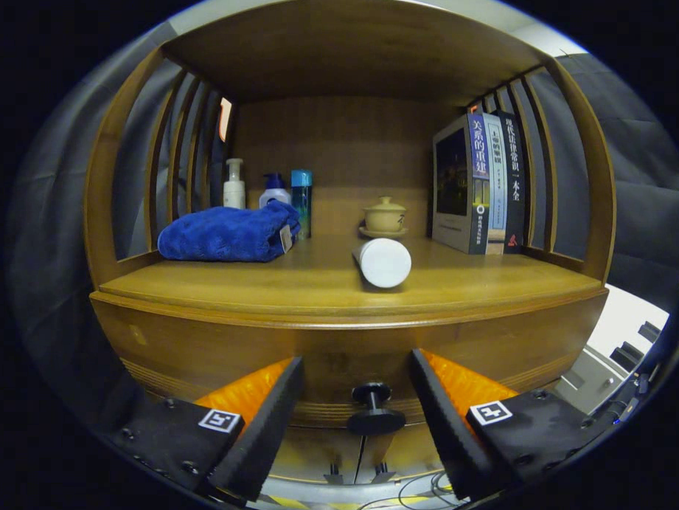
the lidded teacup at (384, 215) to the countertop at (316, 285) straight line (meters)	0.277
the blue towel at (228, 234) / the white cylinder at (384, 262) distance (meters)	0.206
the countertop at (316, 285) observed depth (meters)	0.201
